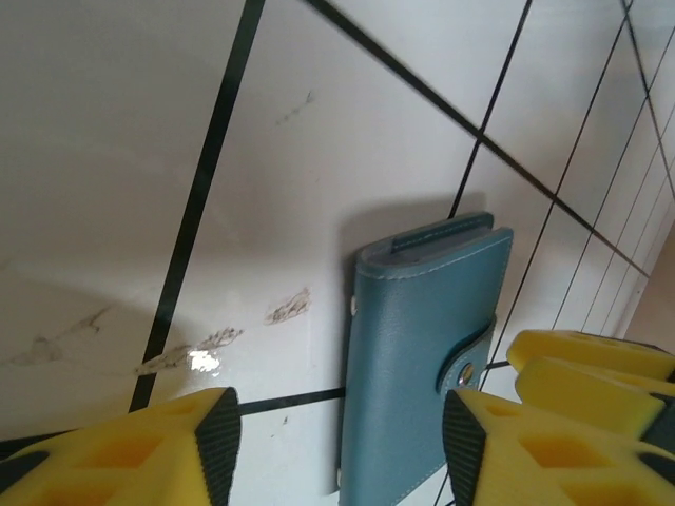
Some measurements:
Along the viewing direction, how far away is point (200, 364)?
Answer: Approx. 98 millimeters
At what distance from the camera does point (192, 130) appear?
Answer: Approx. 79 millimeters
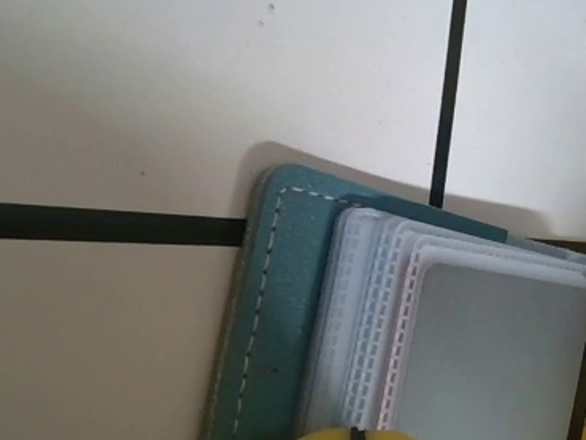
Along the viewing direction, how far away is point (321, 329)?
Answer: Approx. 91 millimeters
At what distance from the camera does point (226, 23) appear?
Answer: Approx. 85 millimeters
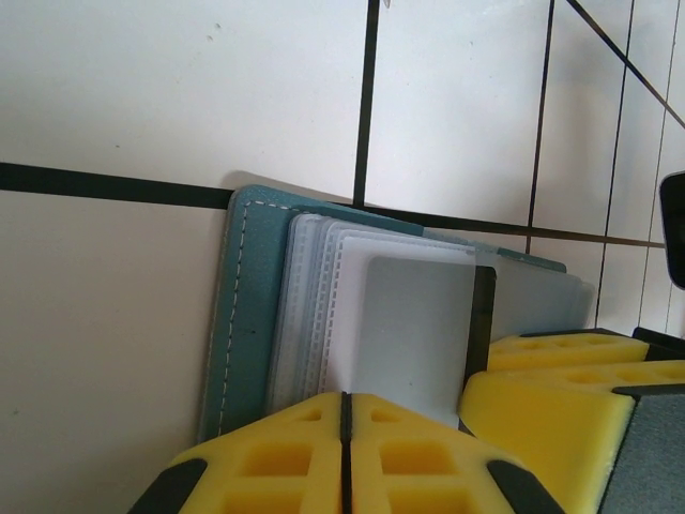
Along the viewing direction, how far away is point (44, 108)?
Answer: Approx. 63 millimeters
At what distance from the camera does point (328, 106) appear?
Answer: Approx. 98 millimeters
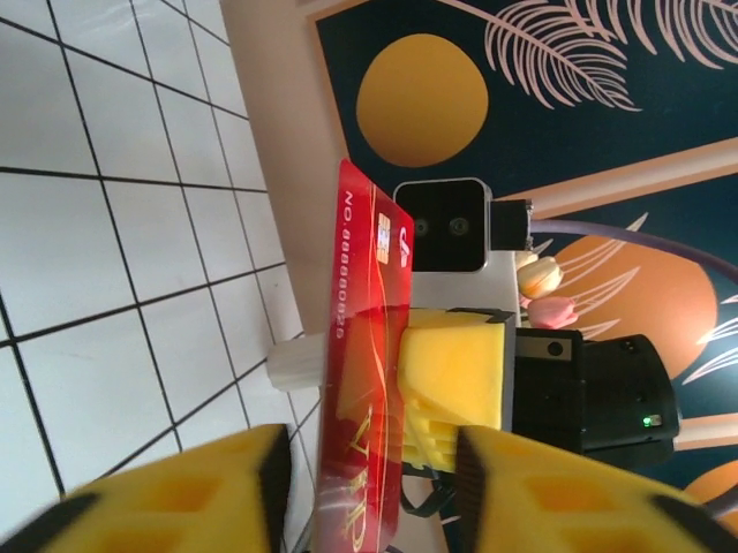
Along the viewing direction, how far away is point (167, 274)?
Answer: Approx. 391 millimeters
At what distance from the camera does point (334, 456) appear?
Answer: Approx. 87 millimeters
